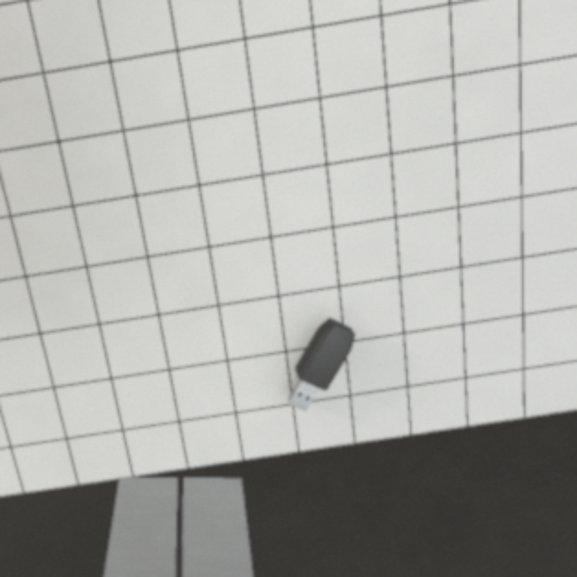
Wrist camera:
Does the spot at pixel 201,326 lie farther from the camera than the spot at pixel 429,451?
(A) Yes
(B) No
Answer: (B)
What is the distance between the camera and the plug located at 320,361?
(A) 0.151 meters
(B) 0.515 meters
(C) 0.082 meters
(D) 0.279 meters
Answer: (D)
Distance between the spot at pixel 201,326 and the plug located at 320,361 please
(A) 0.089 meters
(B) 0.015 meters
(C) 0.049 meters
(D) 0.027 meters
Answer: (C)
